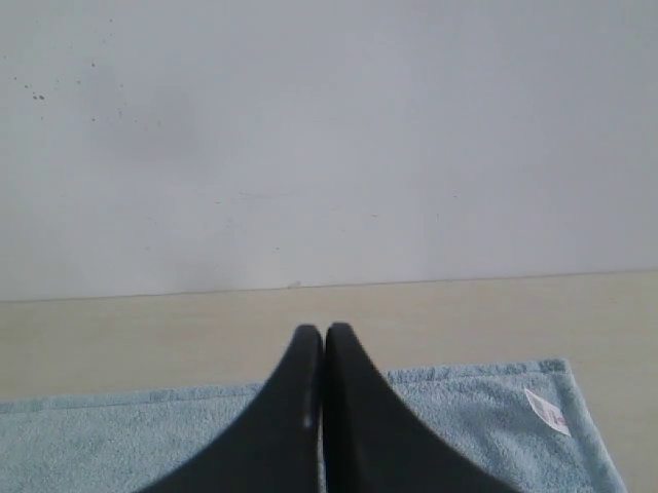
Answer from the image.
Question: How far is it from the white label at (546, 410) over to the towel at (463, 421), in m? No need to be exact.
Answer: 0.08m

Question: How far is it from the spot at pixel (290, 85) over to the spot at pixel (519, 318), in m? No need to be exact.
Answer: 0.38m

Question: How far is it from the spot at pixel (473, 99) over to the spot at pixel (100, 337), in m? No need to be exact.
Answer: 0.58m

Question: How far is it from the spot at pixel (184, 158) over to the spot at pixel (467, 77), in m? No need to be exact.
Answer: 0.36m

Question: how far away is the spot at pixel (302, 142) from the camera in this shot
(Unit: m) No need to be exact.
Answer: 0.62m

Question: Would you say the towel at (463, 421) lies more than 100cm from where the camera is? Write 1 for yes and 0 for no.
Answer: 0

